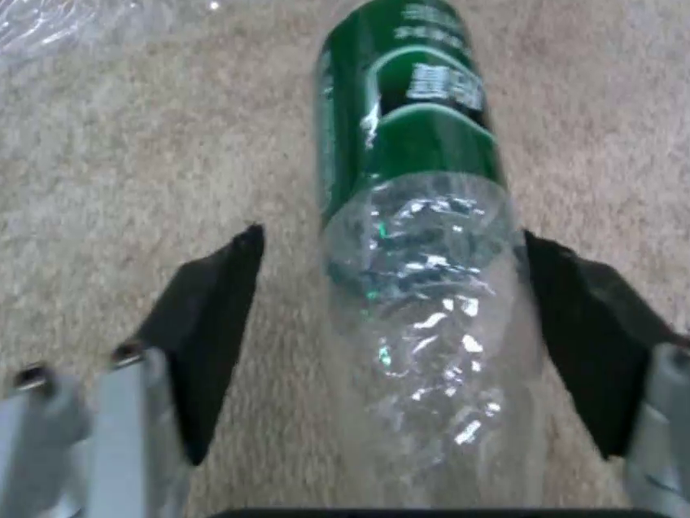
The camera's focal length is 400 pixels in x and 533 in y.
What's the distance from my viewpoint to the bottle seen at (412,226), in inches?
It's 4.2 inches away.
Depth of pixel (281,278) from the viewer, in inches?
6.1 inches or so.
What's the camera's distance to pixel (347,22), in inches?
The depth is 5.0 inches.
